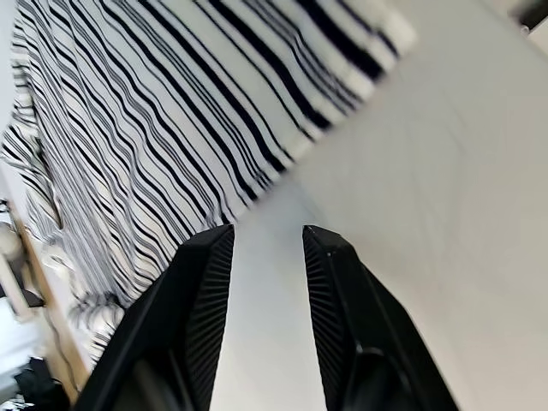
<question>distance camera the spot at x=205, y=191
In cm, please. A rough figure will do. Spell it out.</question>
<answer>Fourteen centimetres.</answer>
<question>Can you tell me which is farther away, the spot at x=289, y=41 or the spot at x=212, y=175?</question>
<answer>The spot at x=212, y=175.</answer>
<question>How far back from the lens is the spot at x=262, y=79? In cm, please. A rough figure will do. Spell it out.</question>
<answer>Ten centimetres.</answer>
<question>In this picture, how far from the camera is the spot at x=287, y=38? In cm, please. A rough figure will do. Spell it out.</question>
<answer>Nine centimetres.</answer>
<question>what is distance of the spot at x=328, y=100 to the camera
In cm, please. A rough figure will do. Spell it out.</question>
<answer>Nine centimetres.</answer>
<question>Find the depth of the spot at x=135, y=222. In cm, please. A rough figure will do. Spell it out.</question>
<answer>Nineteen centimetres.</answer>
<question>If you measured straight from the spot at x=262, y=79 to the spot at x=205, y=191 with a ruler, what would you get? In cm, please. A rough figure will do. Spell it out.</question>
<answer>Six centimetres.</answer>
